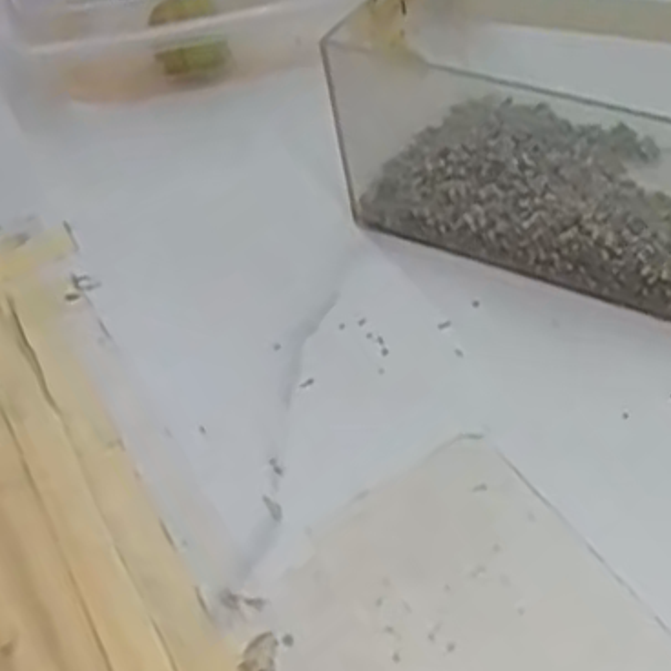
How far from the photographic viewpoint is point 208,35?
16.64 inches

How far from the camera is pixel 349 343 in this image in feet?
1.07

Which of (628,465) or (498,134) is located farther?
(498,134)

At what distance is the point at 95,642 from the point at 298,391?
89 millimetres

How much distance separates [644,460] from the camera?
28.4cm

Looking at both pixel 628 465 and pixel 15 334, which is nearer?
pixel 628 465

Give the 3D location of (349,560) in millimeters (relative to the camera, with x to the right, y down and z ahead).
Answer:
(4, 56, 273)

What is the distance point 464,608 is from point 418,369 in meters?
0.08

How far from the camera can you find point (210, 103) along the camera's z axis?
43.2 centimetres

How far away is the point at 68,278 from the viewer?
14.26 inches

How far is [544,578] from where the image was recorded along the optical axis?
26.3 cm

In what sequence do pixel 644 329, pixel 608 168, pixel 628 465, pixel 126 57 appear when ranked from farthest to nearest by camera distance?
pixel 126 57 → pixel 608 168 → pixel 644 329 → pixel 628 465

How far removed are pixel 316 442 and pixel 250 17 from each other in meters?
0.20

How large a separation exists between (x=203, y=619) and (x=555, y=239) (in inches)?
5.82

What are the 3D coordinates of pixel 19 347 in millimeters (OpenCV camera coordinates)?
(-96, 3, 337)

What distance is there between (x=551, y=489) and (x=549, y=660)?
47mm

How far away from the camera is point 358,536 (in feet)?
0.91

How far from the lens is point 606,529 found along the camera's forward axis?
0.889 ft

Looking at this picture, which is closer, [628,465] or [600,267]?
[628,465]

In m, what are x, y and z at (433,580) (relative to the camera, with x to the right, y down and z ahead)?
(0.024, 0.060, 0.266)

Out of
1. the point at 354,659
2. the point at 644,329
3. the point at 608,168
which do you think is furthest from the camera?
the point at 608,168

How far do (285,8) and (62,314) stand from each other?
0.531ft

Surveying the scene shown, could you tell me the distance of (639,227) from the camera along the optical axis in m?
0.32
